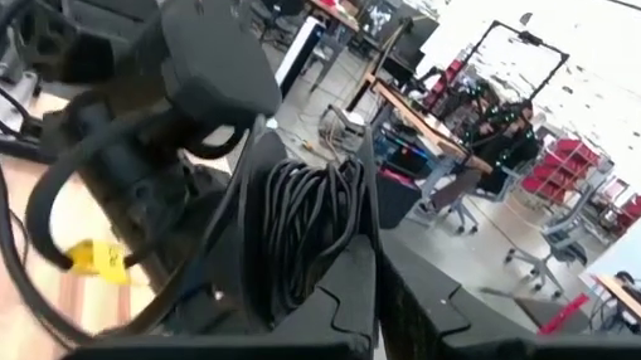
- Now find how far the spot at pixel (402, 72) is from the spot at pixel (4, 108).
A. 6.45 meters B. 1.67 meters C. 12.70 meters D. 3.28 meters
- D.
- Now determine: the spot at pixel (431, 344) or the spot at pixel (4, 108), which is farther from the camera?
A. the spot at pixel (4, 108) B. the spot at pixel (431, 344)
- A.
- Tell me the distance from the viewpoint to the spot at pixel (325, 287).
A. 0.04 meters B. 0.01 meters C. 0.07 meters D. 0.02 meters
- C.
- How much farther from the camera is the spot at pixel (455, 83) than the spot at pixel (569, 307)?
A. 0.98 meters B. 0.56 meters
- A.
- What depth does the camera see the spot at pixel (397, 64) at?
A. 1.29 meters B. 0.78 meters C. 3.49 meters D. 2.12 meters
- C.
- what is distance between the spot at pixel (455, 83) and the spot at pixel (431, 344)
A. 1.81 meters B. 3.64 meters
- B.
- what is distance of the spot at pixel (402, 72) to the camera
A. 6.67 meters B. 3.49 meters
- B.
